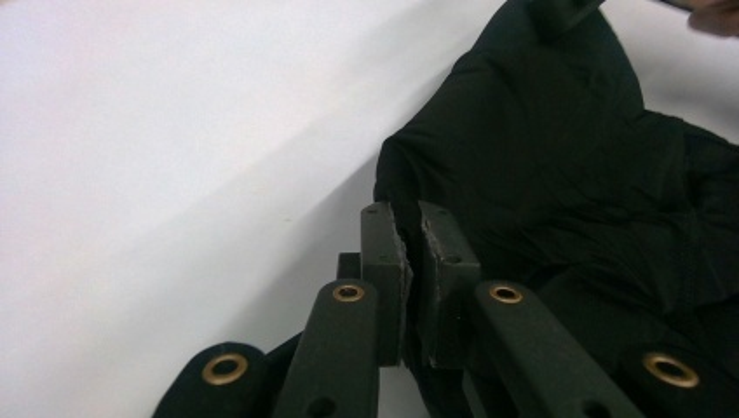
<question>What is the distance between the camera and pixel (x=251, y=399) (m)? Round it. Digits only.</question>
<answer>0.05</answer>
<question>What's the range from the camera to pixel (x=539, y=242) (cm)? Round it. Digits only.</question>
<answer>17</answer>
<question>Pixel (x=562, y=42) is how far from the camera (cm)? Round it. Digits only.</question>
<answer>20</answer>
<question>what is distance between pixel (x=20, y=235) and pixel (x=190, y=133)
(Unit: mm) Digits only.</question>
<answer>81</answer>
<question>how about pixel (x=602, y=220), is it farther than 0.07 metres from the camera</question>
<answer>Yes.</answer>
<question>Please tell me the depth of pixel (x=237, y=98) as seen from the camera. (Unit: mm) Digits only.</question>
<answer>211</answer>
